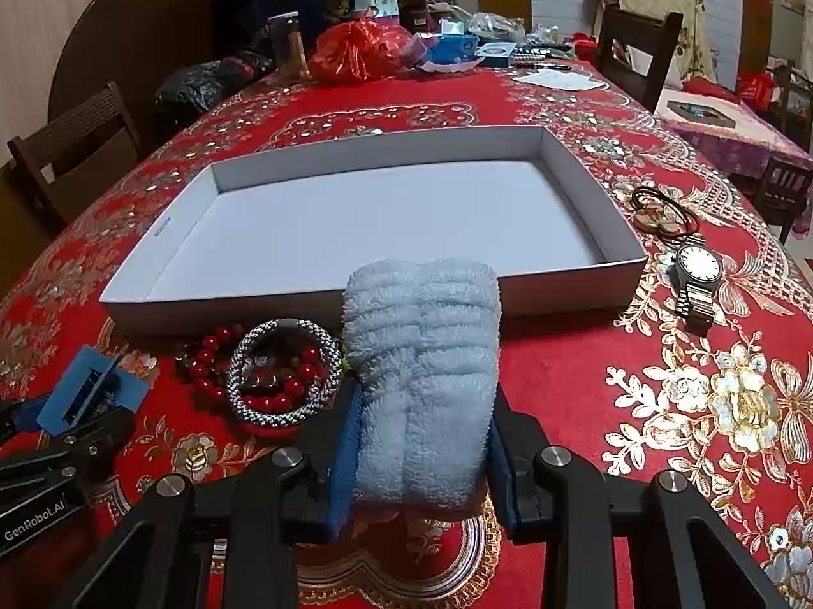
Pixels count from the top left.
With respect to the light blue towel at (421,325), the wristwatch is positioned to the right in the frame.
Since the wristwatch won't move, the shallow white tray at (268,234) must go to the right in the image to meet it.
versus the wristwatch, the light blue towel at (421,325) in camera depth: closer
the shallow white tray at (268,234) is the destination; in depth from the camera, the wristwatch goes farther
